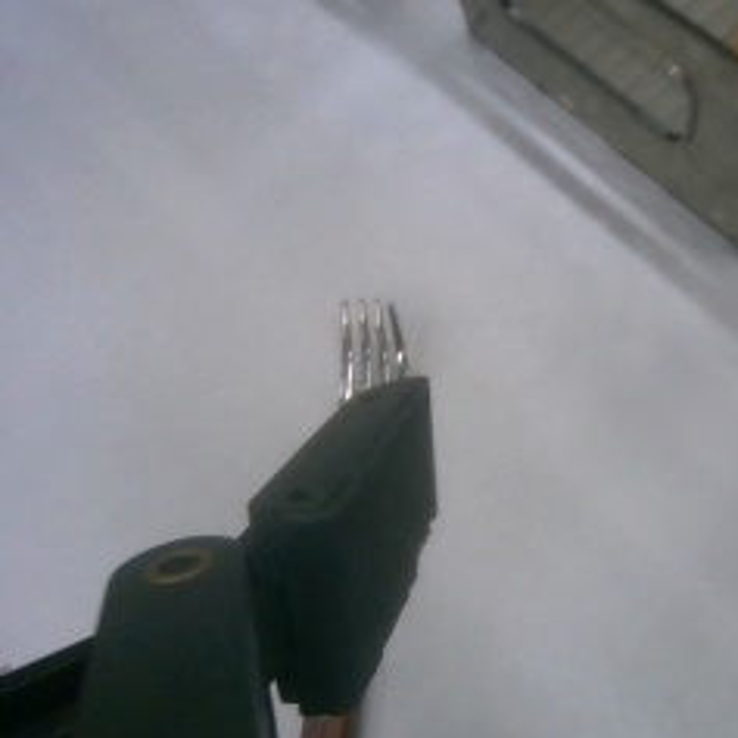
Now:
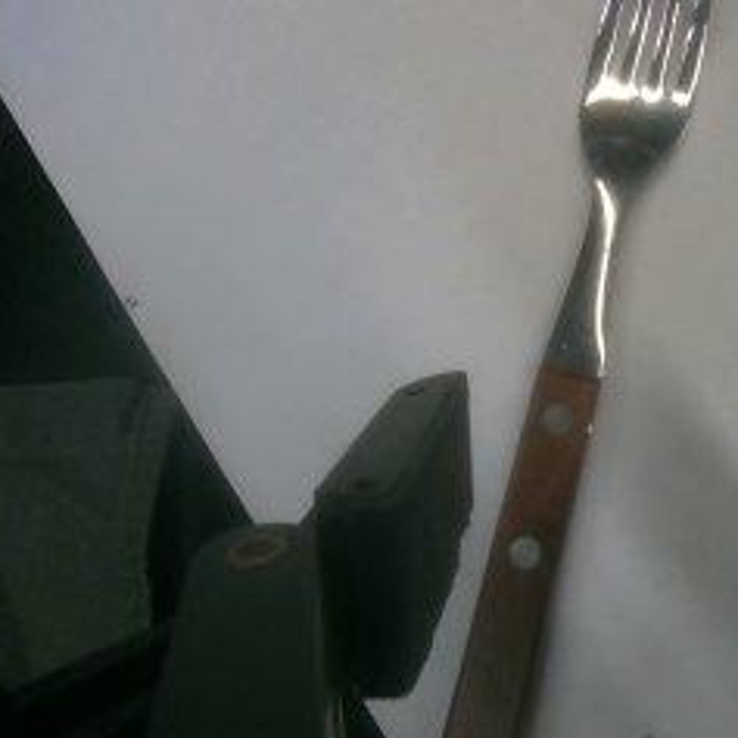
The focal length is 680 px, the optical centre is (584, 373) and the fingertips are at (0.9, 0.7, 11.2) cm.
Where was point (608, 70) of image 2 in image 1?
[353, 381]
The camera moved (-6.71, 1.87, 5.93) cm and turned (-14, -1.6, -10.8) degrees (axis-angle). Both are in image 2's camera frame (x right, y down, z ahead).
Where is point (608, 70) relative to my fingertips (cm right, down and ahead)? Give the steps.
Same point in image 1: (353, 381)
Lens distortion: small
Corrected for the turn = (353, 381) rotated by (14, 1.6, 10.8) degrees = (385, 170)
Parallax in x = 385 - 608 = -223 px
Pixels from centre = 385 - 584 = -199 px
Depth = (focal length · move right - pixels from centre · move ahead) / parallax = (680 · (-6.71) - (-199) · 5.93) / (-223) = (-4562.8 - (-1180.07)) / (-223) = -3382.73 / (-223) = 15.2 cm
Right of the camera = (x - centre x) · depth / focal length = (608 - 584) · 15.2 / 680 = 0.5 cm
Down from the camera = (y - centre y) · depth / focal length = (70 - 373) · 15.2 / 680 = -6.8 cm
Offset = (right, down, depth) - fingertips = (0.5, -6.8, 15.2) - (0.9, 0.7, 11.2) = (-0.4, -7.5, 4.0) cm
If I closed now, would that point be between the fingertips? no
